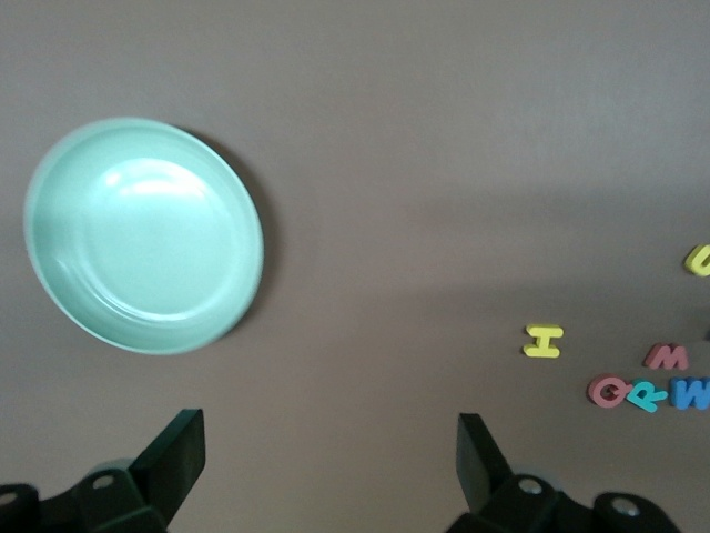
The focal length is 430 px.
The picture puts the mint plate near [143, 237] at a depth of 15.0 inches.
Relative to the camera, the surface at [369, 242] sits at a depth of 15.1 inches.
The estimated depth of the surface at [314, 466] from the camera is 17.3 inches.
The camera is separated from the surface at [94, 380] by 16.5 inches.
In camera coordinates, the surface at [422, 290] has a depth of 15.5 inches.
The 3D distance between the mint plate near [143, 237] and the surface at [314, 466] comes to 11.0 inches.
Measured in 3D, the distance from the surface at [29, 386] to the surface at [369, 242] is 14.4 inches.
